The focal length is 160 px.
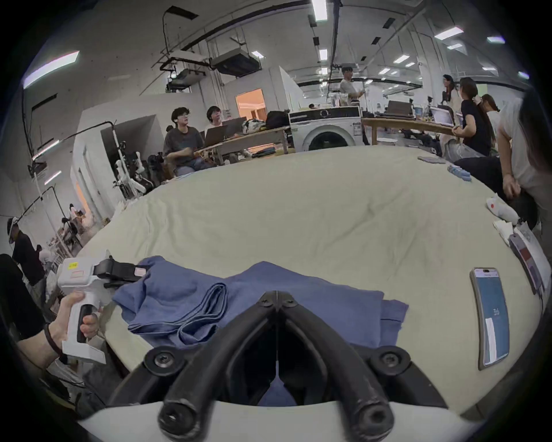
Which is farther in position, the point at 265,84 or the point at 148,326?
the point at 265,84

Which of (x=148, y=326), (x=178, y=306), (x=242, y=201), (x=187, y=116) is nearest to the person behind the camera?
(x=148, y=326)

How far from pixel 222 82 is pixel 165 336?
289.35 inches

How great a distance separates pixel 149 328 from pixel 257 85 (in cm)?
680.1

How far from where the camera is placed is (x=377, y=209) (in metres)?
0.292

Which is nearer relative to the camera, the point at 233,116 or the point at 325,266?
the point at 325,266

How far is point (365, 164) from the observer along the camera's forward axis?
54.2 centimetres

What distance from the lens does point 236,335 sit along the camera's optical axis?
0.067 m

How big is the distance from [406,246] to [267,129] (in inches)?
57.29

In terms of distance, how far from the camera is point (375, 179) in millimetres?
410

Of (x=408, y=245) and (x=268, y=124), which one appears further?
(x=268, y=124)

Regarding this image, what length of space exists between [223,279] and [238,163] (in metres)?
1.001

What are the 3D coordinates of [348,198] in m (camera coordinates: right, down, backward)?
(0.167, -0.053, -0.352)

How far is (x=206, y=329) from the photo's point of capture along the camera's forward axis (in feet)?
0.465

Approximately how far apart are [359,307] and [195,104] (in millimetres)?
6903

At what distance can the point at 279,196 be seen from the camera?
429 millimetres

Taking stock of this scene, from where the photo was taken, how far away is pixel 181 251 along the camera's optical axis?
0.307 metres

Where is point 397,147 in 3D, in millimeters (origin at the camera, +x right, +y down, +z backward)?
(745, -449, -755)

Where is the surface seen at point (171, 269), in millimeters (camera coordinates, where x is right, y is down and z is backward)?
(-176, 81, -232)

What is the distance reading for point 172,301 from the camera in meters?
0.174

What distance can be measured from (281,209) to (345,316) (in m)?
0.274

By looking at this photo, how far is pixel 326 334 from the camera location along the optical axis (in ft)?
0.215

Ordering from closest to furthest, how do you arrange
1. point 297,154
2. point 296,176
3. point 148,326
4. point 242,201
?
point 148,326 < point 242,201 < point 296,176 < point 297,154
